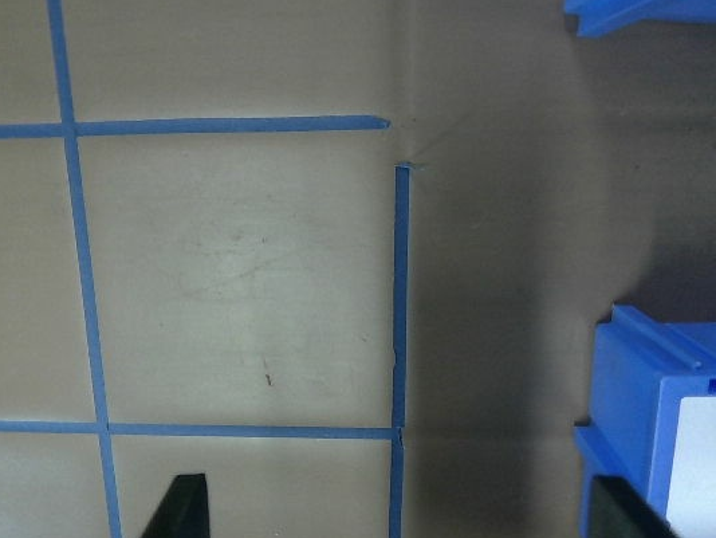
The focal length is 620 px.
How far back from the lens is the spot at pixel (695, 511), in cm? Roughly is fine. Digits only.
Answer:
48
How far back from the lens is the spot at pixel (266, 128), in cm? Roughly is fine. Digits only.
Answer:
43
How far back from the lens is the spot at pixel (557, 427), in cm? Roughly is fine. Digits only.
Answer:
48
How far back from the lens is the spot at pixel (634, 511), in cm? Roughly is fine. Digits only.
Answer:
12
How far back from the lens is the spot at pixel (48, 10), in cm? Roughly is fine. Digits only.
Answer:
42
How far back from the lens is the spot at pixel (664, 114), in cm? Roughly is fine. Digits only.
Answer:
42
